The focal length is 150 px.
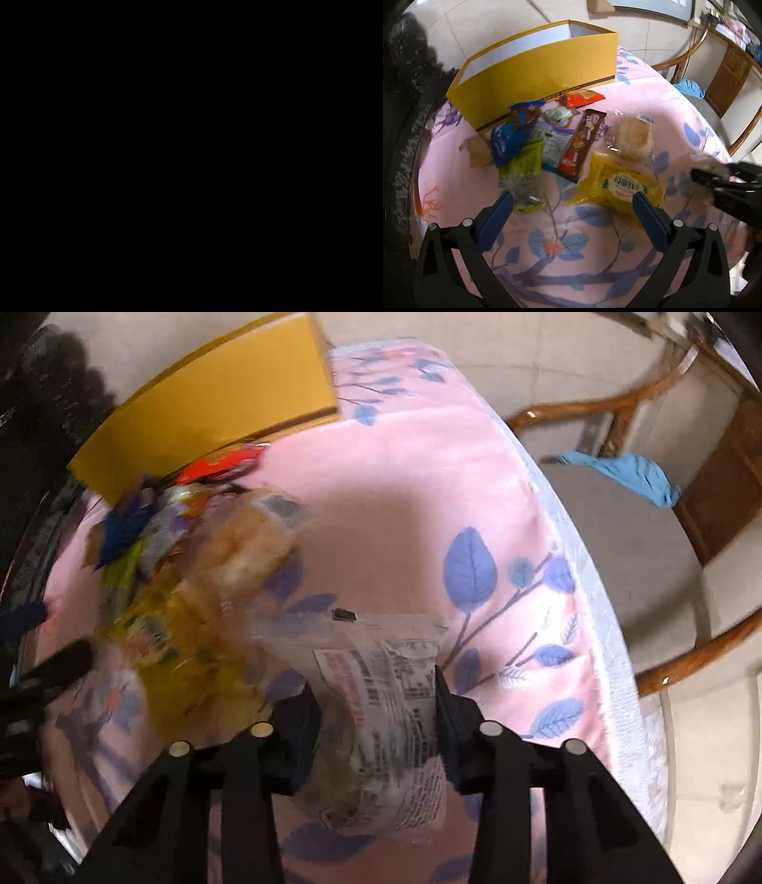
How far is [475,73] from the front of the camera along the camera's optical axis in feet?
1.03

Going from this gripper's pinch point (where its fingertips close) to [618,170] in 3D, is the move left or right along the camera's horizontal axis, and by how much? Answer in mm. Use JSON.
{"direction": "right", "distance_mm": 53}

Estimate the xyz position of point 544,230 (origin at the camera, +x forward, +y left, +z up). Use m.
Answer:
(0.168, 0.036, -0.104)

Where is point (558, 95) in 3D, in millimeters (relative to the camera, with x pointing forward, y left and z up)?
(269, 28, 109)

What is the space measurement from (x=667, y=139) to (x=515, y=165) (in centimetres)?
24.8

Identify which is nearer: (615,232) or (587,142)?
(615,232)

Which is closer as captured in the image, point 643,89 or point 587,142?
point 587,142

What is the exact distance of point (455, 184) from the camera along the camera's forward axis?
21.4 cm

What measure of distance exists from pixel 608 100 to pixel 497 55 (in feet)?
1.12

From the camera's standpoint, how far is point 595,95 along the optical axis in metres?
0.23

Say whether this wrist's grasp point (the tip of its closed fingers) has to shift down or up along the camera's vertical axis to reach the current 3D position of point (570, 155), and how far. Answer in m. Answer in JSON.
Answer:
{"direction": "up", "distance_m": 0.029}

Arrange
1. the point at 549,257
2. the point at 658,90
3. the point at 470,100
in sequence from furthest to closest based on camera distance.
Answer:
the point at 658,90 → the point at 470,100 → the point at 549,257

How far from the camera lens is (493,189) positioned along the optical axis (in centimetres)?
20.4

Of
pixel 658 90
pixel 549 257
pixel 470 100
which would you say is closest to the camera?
pixel 549 257

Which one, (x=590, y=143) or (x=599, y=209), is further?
(x=590, y=143)

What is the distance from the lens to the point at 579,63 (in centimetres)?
22.6

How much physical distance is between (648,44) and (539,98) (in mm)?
683

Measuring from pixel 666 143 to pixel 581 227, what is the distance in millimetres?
188

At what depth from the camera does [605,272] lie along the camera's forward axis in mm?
131

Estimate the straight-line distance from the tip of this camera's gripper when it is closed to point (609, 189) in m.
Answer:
0.04

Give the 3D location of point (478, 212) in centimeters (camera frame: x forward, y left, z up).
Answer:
(18.5, 15.4, -10.1)

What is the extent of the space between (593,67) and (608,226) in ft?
0.88

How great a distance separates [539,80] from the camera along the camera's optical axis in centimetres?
22.7

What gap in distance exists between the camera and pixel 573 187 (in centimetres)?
19.4

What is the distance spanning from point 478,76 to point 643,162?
0.29 m

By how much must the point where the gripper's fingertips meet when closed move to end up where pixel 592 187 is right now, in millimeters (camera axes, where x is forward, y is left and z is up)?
(31, -23, -6)
